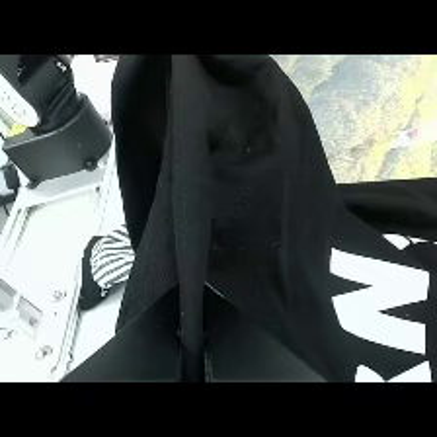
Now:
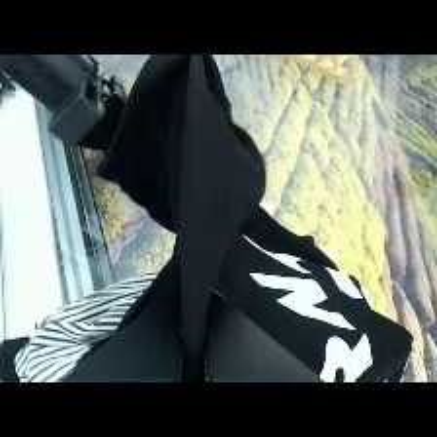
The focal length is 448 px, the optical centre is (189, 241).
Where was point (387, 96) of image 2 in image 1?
out of view
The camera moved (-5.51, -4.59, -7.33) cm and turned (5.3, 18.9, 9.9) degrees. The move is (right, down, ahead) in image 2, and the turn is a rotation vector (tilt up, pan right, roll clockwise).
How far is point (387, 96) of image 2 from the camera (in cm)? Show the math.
Match in image 1: out of view, so can't triangulate
Estimated depth ≈ 68.7 cm
